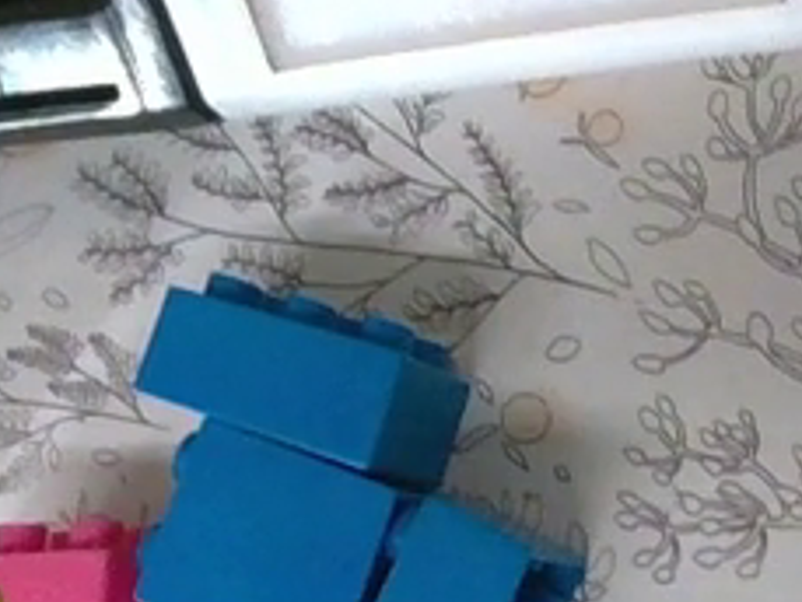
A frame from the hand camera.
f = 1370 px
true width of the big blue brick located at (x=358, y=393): 1 inch
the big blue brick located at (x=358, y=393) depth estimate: 9 inches
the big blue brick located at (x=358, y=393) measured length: 2 inches
